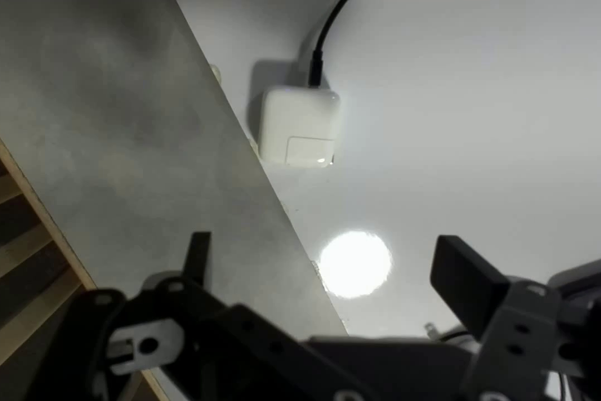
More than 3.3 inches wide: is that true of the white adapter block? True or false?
false
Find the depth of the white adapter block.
Approximately 9.1 inches.
